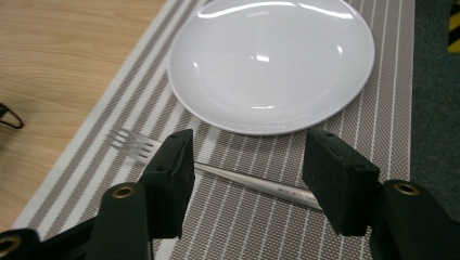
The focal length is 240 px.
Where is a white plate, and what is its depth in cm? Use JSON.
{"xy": [270, 63], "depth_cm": 24.5}
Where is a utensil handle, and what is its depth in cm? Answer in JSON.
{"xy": [291, 193], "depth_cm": 17.9}
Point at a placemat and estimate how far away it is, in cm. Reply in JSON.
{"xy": [243, 224], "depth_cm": 17.8}
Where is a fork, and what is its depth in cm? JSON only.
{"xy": [136, 145], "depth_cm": 22.7}
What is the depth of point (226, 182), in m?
0.196
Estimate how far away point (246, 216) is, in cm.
18.0
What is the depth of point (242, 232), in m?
0.176
